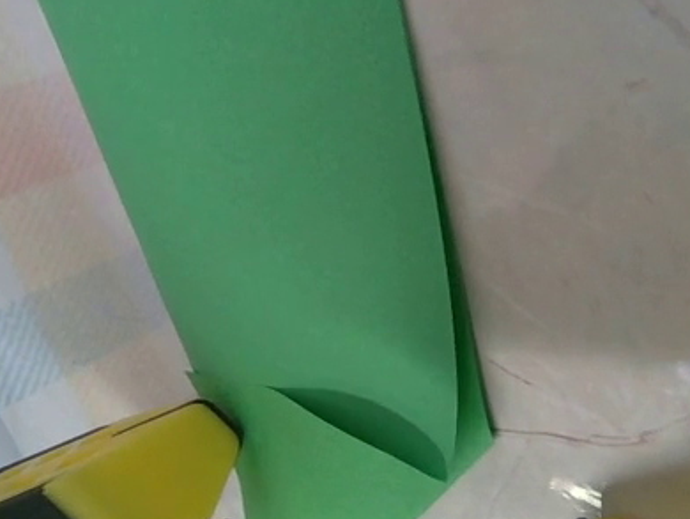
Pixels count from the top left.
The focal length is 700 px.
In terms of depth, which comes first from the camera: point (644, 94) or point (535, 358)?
Point (644, 94)
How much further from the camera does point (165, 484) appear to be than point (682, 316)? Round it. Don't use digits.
Eight centimetres
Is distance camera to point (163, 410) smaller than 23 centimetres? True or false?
True
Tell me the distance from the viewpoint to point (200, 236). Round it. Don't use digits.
Fourteen centimetres
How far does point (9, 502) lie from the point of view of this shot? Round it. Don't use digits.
Fourteen centimetres
